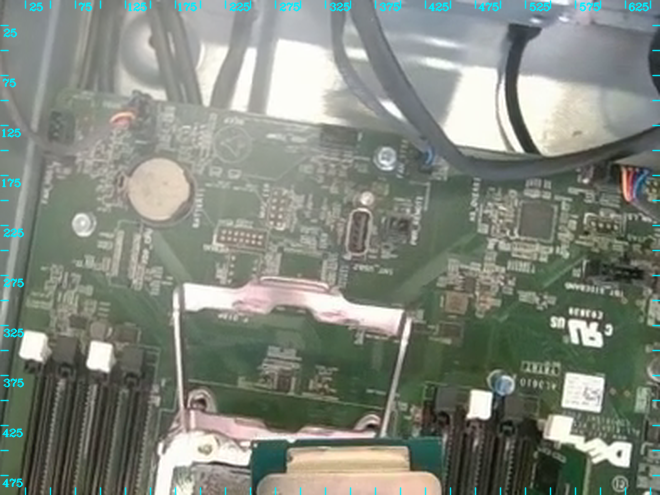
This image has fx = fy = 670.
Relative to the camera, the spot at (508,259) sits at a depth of 21.9 cm.
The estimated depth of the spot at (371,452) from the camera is 15.9 cm.
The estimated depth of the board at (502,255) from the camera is 21.9 cm.
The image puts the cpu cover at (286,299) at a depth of 21.5 cm.
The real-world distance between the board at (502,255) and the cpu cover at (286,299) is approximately 7.2 cm.
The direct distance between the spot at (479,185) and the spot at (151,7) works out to 12.7 cm.
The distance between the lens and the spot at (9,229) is 20.5 cm.
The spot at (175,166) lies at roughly 21.3 cm from the camera.
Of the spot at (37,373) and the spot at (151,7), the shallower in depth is the spot at (37,373).
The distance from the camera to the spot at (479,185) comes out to 22.1 cm.
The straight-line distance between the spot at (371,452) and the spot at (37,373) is 10.9 cm.
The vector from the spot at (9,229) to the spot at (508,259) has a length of 15.9 cm.
